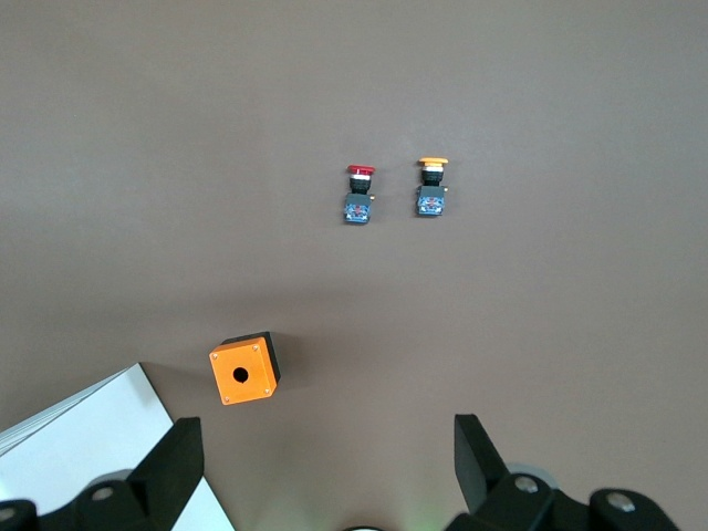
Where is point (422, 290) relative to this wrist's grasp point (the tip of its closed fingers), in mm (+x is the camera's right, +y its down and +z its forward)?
(106, -26, 462)

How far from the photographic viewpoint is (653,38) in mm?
567

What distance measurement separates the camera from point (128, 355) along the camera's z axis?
0.654 metres

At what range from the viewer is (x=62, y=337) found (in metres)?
0.654

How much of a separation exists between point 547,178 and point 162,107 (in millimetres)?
552

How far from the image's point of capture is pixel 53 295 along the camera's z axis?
25.40 inches

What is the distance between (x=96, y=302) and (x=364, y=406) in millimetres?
436

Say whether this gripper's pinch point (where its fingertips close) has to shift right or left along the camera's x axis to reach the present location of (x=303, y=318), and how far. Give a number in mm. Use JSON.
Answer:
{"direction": "left", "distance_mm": 68}

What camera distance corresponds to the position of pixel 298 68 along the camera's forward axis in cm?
58.8

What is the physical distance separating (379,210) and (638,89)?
0.388m

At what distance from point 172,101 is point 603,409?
0.778 meters

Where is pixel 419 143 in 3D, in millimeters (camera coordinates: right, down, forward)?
(88, -173, 596)

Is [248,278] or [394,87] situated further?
[248,278]

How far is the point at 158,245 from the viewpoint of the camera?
2.065 feet

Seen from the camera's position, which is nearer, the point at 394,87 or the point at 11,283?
the point at 394,87

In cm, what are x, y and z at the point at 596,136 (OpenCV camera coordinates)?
(33.2, -18.1, 58.7)

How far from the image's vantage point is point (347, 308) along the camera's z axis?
633 mm

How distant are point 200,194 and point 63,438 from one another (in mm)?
344

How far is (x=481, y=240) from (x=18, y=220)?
68.4 centimetres

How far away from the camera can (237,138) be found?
1.982 feet

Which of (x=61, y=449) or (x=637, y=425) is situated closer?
(x=61, y=449)

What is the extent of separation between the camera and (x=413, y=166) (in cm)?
60.1

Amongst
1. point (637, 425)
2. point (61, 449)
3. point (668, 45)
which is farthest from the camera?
point (637, 425)

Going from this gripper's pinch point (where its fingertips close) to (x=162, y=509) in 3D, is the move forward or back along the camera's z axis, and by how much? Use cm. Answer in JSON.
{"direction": "back", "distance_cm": 4.5}

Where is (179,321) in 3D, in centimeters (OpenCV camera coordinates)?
(-26.7, 8.2, 64.4)

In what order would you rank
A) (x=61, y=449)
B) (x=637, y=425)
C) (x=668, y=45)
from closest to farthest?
1. (x=61, y=449)
2. (x=668, y=45)
3. (x=637, y=425)

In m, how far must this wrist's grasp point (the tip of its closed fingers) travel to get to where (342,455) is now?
0.554
